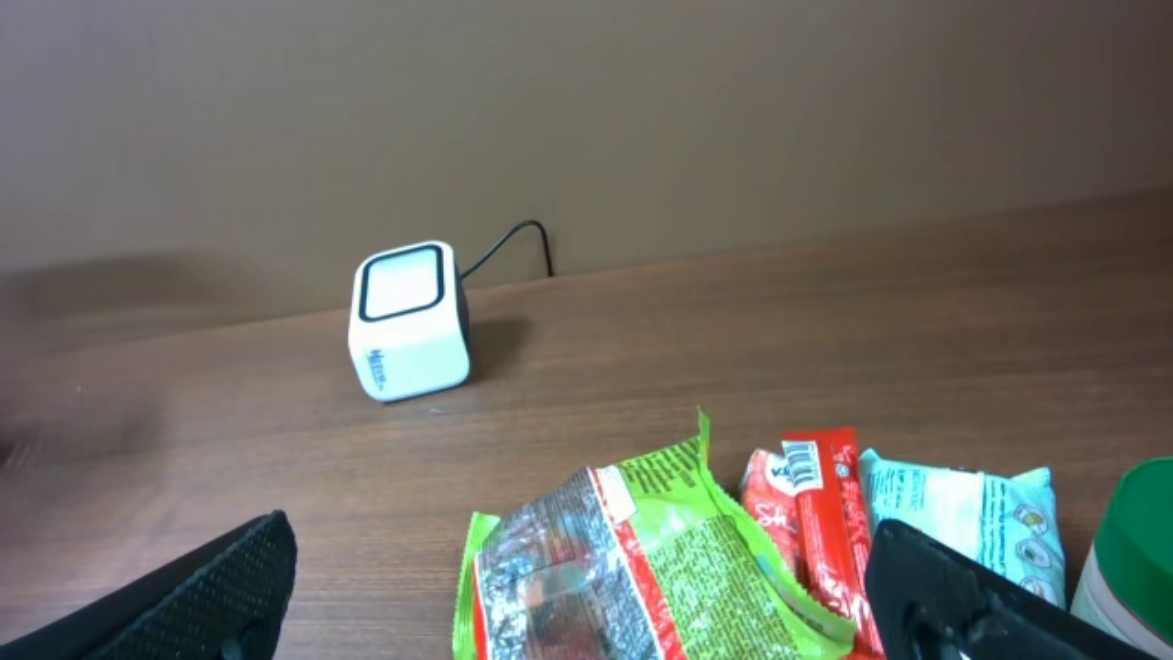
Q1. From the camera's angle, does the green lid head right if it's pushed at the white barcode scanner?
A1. no

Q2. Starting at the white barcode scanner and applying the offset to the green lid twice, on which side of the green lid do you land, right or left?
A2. right

